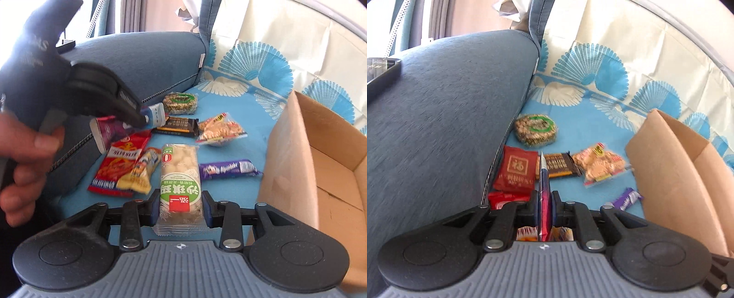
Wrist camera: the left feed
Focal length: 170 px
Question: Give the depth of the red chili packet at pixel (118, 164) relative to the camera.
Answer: 9.5 inches

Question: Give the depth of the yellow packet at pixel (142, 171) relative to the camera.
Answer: 8.4 inches

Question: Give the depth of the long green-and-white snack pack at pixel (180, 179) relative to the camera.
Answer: 5.3 inches

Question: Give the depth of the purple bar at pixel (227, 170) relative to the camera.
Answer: 9.9 inches

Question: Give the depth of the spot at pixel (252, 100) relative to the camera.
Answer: 19.7 inches

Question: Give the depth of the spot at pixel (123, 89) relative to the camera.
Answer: 4.6 inches

